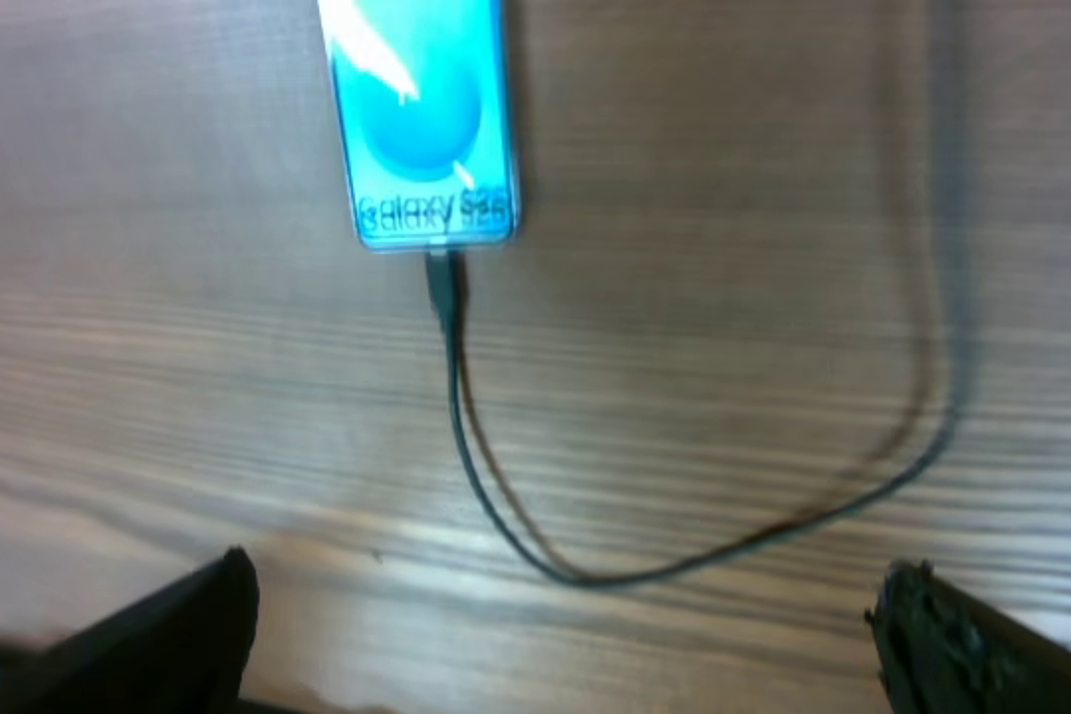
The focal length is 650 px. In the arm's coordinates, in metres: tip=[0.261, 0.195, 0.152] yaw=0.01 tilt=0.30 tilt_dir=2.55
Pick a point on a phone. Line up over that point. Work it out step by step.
Phone: at (417, 50)
Spot straight below the gripper: (673, 343)
Error right in the image ≈ -0.097 m
Error up in the image ≈ 0.105 m
Image right, in the arm's axes = (cos(yaw), sin(yaw)) = (cos(0.01), sin(0.01)) = (1.000, 0.010)
Image up, in the arm's axes = (-sin(yaw), cos(yaw)) = (-0.010, 1.000)
Move = error right * image right + error up * image up = -0.097 * (1.000, 0.010) + 0.105 * (-0.010, 1.000) = (-0.098, 0.104) m
Target = tip + move = (0.261, 0.195) + (-0.098, 0.104) = (0.163, 0.299) m
Length of the move = sqrt((-0.098)^2 + 0.104^2) = 0.143 m
Lined up before the move (within 0.02 m)? 0.143 >= 0.02, so no
